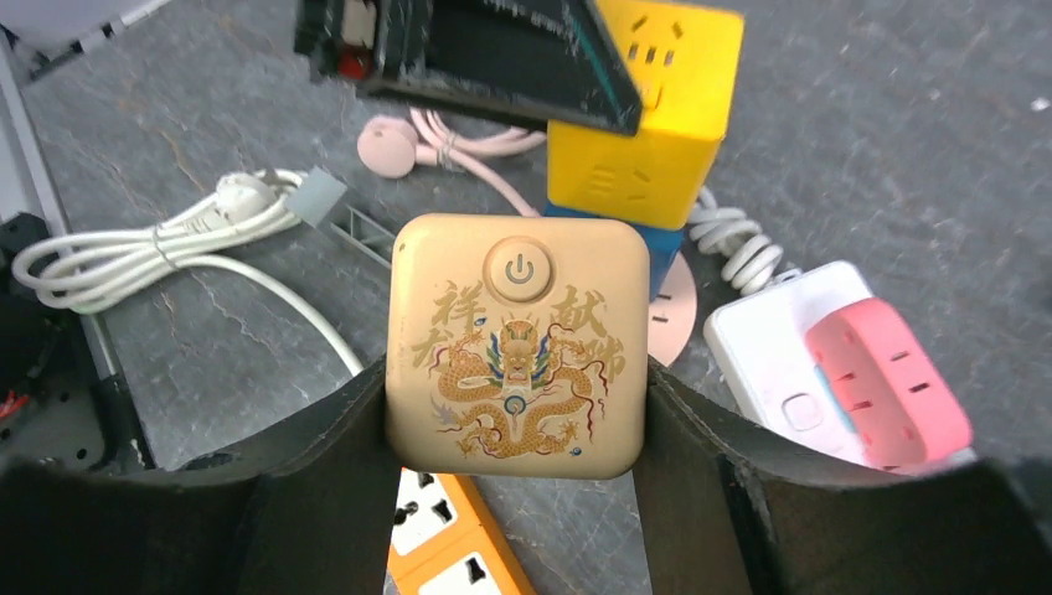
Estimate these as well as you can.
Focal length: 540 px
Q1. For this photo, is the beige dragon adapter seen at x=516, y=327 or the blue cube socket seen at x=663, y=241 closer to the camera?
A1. beige dragon adapter

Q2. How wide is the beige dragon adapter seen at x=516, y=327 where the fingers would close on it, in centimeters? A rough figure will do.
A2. 6

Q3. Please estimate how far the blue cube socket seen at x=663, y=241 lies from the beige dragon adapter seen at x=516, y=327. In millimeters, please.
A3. 123

